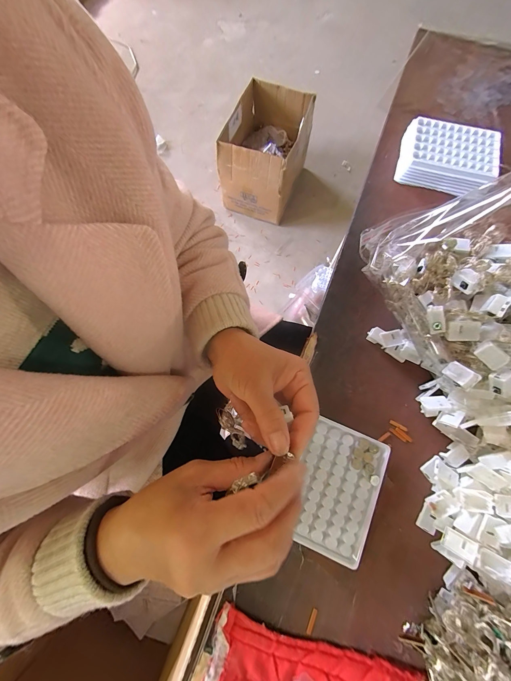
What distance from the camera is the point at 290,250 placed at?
1.21 meters

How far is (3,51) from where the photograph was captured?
0.481ft

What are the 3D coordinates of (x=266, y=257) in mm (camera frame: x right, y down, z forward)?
(49, -371, 1206)

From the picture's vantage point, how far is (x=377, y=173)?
1.418 feet

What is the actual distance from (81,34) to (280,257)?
1.08 meters

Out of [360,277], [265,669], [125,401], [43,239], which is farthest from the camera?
[360,277]

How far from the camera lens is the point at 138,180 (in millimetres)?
199

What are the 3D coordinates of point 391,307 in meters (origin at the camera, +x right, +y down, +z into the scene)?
(0.171, -0.042, 0.341)

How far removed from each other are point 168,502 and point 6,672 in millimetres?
953

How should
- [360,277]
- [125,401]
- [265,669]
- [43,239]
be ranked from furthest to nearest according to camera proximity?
[360,277] > [265,669] > [125,401] > [43,239]

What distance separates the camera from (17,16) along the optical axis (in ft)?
0.48

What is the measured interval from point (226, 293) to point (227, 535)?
211 millimetres

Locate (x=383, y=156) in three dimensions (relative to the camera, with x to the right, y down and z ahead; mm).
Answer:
(208, -298, 441)

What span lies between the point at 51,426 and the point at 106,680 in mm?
956

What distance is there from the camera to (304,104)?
1.06m

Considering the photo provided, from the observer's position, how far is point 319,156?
149.7 centimetres

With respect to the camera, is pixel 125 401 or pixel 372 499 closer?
pixel 125 401

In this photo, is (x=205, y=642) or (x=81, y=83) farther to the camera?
(x=205, y=642)

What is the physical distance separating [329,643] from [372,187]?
1.888ft

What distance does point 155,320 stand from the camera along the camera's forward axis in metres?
0.24

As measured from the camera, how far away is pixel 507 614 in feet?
0.76

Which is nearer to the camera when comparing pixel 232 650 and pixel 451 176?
pixel 232 650

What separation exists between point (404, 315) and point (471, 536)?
0.23m
